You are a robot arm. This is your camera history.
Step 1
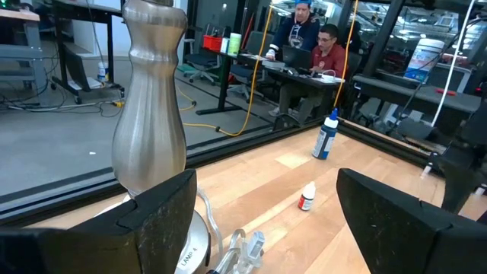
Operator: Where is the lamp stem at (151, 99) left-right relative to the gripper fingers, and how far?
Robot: It's 0.072 m to the left.
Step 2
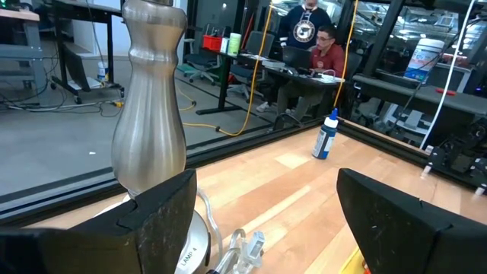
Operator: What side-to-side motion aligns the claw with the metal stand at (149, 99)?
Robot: About 0.073 m to the left.
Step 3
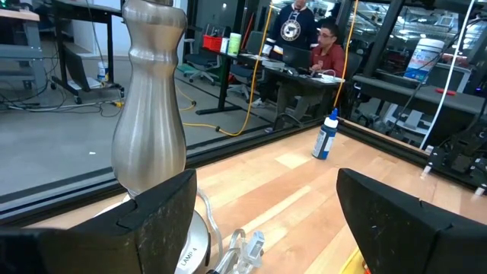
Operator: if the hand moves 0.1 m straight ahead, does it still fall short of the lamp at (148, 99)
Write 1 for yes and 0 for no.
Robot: 0
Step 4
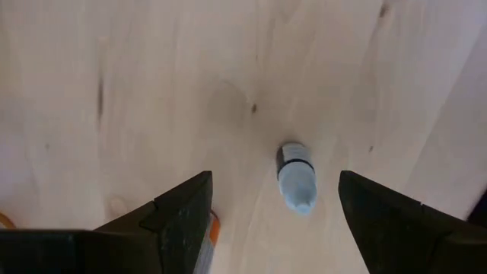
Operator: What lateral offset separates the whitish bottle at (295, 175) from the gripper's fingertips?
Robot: It's 0.014 m to the right.
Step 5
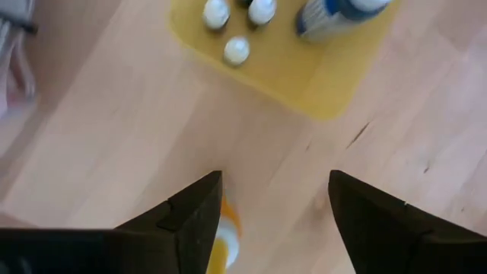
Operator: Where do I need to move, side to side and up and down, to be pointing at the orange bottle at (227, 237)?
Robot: The move is 0.021 m to the left and 0.045 m down.
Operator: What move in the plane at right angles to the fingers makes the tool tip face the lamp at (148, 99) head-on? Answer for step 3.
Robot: I'd say 0.074 m to the left and 0.025 m up.
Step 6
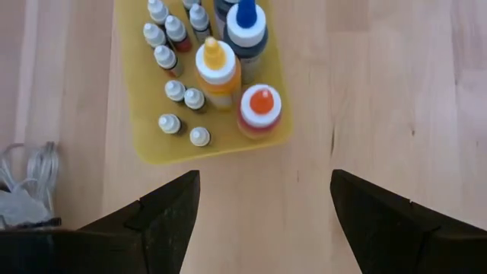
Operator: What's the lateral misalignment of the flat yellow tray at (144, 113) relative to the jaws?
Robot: Close to 0.117 m to the left.
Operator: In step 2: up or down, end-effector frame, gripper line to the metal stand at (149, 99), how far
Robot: Just 0.025 m up.
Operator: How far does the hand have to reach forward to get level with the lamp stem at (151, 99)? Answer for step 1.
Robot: 0.064 m along the approach axis.
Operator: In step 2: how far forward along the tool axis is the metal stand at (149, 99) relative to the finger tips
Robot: 0.064 m.
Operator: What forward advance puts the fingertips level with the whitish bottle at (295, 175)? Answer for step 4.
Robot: Roughly 0.009 m.
